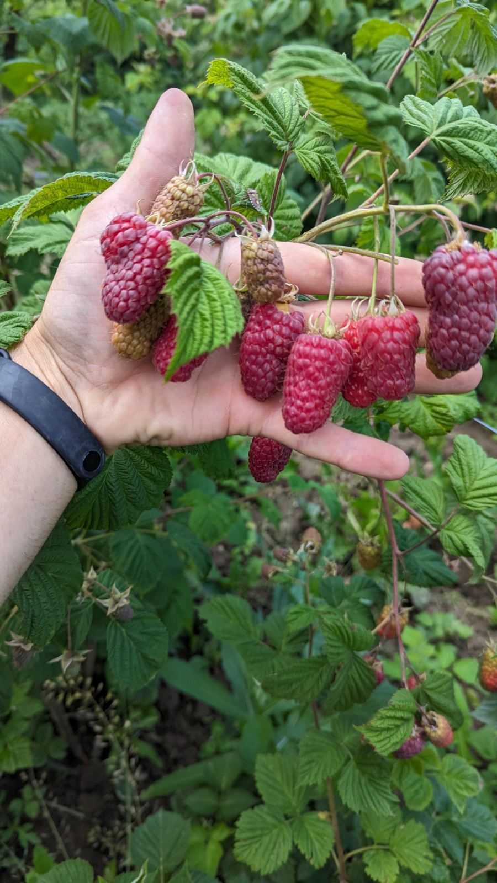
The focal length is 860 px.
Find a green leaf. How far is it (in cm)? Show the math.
Position in the image: (200, 306)
Edge pixels: (186, 245), (205, 351)
Size in pixels = √((205 - 186)² + (351 - 245)²) = 108 px
Actual size ≈ 4.1 cm
Distance = focal length · actual size / size in pixels = 860 · 4.1 / 108 = 32.6 cm
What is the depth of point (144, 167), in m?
0.41
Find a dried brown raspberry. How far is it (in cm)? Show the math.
Position in the image: (263, 269)
Edge pixels: (255, 239), (270, 303)
Size in pixels = √((270 - 255)² + (303 - 239)²) = 66 px
Actual size ≈ 2.8 cm
Distance = focal length · actual size / size in pixels = 860 · 2.8 / 66 = 36.5 cm
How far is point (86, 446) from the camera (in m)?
0.42
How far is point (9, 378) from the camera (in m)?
0.41
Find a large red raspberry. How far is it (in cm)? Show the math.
Position in the image: (133, 266)
Edge pixels: (126, 323), (139, 214)
Size in pixels = √((139 - 126)² + (323 - 214)²) = 110 px
Actual size ≈ 4.6 cm
Distance = focal length · actual size / size in pixels = 860 · 4.6 / 110 = 36.0 cm
